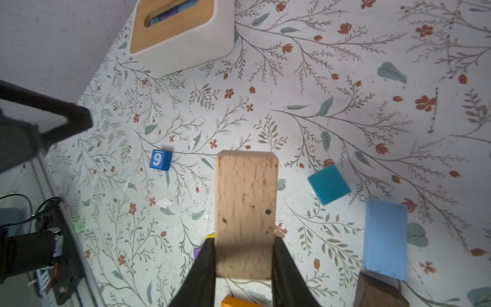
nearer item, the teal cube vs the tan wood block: tan wood block
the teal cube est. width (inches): 1.2
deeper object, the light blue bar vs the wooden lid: wooden lid
